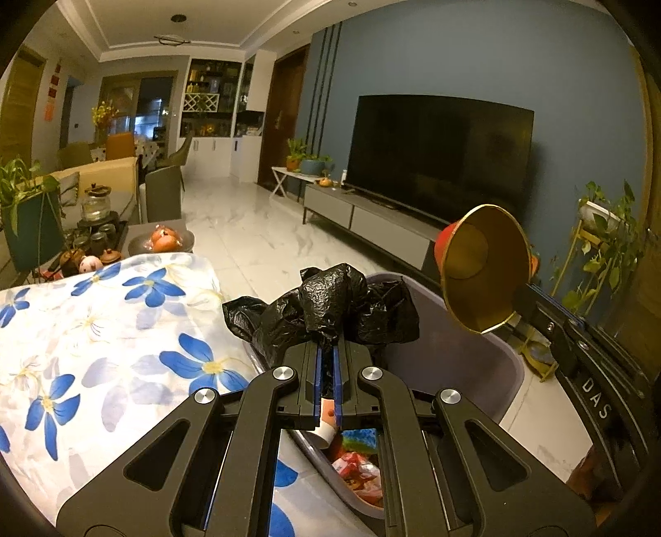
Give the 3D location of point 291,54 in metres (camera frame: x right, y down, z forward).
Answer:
(-0.544, -3.159, 2.779)

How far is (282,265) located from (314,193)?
85.3 cm

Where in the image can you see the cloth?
(103, 339)

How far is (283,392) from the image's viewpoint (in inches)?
2.74

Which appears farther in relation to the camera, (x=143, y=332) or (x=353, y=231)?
(x=353, y=231)

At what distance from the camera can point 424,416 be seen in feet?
0.205

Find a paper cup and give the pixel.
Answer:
(326, 430)

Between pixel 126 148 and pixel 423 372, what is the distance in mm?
3145

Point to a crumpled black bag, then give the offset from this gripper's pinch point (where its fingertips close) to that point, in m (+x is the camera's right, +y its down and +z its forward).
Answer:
(331, 308), offset (0.001, -0.017, -0.029)

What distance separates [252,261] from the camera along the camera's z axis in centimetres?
159.3

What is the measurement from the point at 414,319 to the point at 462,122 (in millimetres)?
1590

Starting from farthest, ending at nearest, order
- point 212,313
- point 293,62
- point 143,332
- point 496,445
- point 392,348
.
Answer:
point 293,62
point 392,348
point 212,313
point 143,332
point 496,445

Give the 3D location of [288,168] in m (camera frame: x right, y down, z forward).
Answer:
(-0.444, -1.072, 2.646)

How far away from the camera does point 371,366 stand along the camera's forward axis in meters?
0.079

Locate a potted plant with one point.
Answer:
(29, 223)

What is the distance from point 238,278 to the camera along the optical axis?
1.383 metres

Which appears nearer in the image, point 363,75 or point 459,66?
point 459,66

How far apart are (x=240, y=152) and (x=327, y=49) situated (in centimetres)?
237.9

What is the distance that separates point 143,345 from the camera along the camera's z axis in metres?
0.191

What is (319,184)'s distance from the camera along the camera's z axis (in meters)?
2.200

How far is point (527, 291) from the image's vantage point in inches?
4.55
